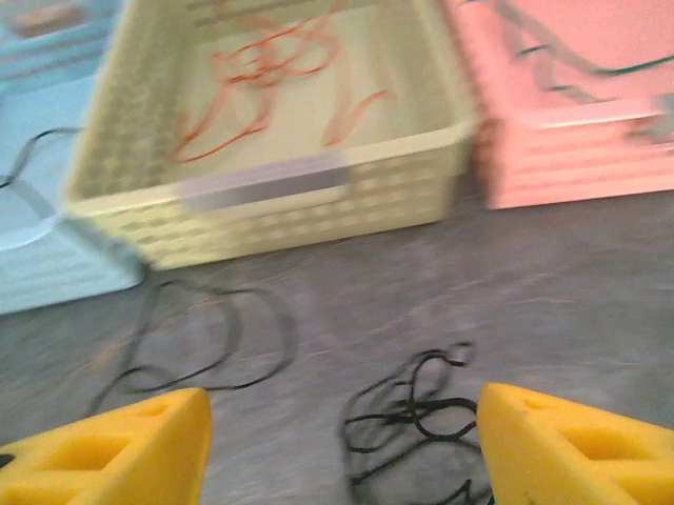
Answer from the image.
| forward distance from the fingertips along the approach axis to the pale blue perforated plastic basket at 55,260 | 13.7 centimeters |
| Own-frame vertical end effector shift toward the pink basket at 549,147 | up |
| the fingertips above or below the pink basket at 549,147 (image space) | below |
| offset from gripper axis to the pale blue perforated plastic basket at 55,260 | left 16.3 centimeters; down 3.4 centimeters |
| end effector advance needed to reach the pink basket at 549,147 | 13.6 centimeters |
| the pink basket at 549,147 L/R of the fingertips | right |
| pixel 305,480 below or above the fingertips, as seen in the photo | below |
